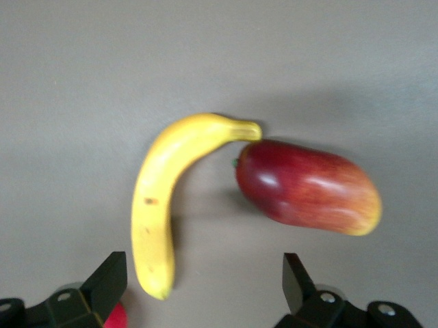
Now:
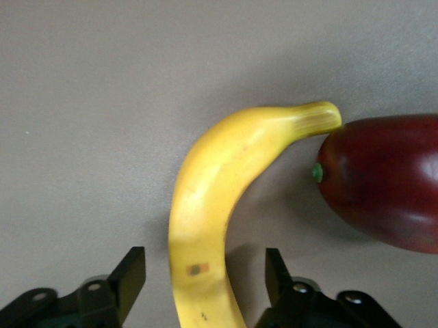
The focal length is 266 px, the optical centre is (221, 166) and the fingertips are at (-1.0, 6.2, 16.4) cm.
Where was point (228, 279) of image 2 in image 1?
[169, 214]
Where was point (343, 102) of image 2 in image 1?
[269, 125]
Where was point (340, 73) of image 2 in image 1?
[272, 106]
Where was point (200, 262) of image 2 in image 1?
[153, 198]
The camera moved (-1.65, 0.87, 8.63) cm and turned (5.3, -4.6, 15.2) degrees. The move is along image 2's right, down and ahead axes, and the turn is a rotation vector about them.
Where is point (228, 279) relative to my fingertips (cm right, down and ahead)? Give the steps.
In image 1: (169, 214)
Lens distortion: small
With the camera's turn undone = (169, 214) rotated by (-5.3, 4.6, -15.2) degrees = (207, 248)
Parallax in y = 248 − 279 = -31 px
Pixels from centre = 248 − 166 = 82 px
Depth = (focal length × move down − pixels from centre × move ahead) / parallax = (266 × 0.87 − 82 × 8.63) / (-31) = (231.42 − 707.66) / (-31) = -476.24 / (-31) = 15.4 cm
Right of the camera = (x − centre x) × depth / focal length = (228 − 221) × 15.4 / 266 = 0.4 cm
Down from the camera = (y − centre y) × depth / focal length = (279 − 166) × 15.4 / 266 = 6.5 cm
Offset = (right, down, depth) − fingertips = (0.4, 6.5, 15.4) − (-1.0, 6.2, 16.4) = (1.4, 0.3, -1.0) cm
Between the fingers? yes
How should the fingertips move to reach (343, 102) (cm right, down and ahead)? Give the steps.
In image 1: (269, 125)
Lens distortion: small
With the camera's turn undone = (269, 125) rotated by (-5.3, 4.6, -15.2) degrees = (281, 135)
Parallax in x = 281 − 343 = -62 px
Pixels from centre = 281 − 221 = 60 px
Depth = (focal length × move right − pixels from centre × move ahead) / parallax = (266 × (-1.65) − 60 × 8.63) / (-62) = (-438.9 − 517.8) / (-62) = -956.7 / (-62) = 15.4 cm
Right of the camera = (x − centre x) × depth / focal length = (343 − 221) × 15.4 / 266 = 7.1 cm
Down from the camera = (y − centre y) × depth / focal length = (102 − 166) × 15.4 / 266 = -3.7 cm
Offset = (right, down, depth) − fingertips = (7.1, -3.7, 15.4) − (-1.0, 6.2, 16.4) = (8.1, -9.9, -1.0) cm
Between the fingers? no
